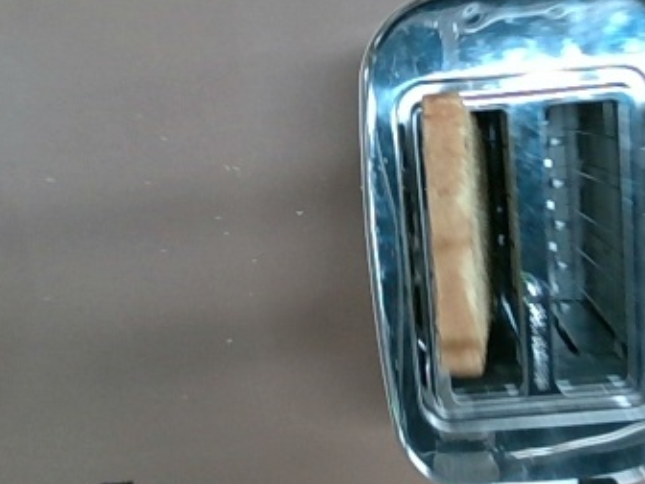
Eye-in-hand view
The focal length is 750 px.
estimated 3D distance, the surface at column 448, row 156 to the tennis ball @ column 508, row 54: tennis ball not visible
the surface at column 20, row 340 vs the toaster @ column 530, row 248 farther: the surface at column 20, row 340
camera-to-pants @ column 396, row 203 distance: pants not visible
